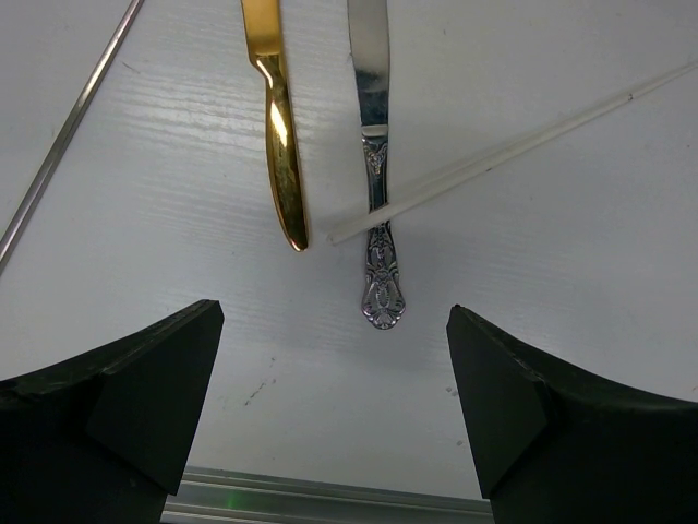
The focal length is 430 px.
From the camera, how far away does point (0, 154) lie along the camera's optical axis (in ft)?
0.764

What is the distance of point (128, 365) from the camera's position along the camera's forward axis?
0.291ft

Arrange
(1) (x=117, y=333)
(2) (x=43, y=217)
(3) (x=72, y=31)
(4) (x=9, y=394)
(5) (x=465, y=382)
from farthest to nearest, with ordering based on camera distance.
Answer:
(1) (x=117, y=333), (2) (x=43, y=217), (3) (x=72, y=31), (5) (x=465, y=382), (4) (x=9, y=394)

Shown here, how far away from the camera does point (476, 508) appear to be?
1.014 feet

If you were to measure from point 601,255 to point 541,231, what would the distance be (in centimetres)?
4.2

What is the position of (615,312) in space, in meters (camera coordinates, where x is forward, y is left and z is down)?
(0.269, -0.169, 0.030)

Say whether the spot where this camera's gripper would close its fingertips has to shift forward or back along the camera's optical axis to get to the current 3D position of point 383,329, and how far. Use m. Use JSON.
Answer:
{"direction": "forward", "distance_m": 0.118}

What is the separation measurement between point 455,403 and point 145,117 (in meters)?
0.255

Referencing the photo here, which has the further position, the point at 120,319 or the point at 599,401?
the point at 120,319

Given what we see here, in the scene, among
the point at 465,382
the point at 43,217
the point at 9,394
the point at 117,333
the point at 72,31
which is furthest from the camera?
the point at 117,333

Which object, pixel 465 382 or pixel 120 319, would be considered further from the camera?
pixel 120 319

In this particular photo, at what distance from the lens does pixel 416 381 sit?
279 millimetres

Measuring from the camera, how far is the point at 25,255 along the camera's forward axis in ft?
0.817

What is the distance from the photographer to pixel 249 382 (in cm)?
27.5

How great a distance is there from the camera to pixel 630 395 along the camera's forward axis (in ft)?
0.237

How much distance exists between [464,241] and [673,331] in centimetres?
15.4

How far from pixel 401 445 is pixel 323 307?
0.114 metres

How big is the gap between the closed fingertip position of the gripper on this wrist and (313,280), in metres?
0.110

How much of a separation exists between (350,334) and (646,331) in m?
0.191

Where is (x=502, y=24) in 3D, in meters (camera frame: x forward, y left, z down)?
(0.223, -0.081, -0.127)

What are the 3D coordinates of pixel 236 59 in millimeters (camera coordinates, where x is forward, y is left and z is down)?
(224, 60, -109)

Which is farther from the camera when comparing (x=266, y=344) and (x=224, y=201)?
(x=266, y=344)

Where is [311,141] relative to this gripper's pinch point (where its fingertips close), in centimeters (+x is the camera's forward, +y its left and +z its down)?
(8.7, 1.5, -8.5)

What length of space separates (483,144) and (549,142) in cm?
3.7

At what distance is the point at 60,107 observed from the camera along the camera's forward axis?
22.7 centimetres

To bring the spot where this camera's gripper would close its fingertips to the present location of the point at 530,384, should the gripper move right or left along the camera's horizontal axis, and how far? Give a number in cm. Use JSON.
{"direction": "right", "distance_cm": 4.1}

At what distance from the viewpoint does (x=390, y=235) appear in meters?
0.251
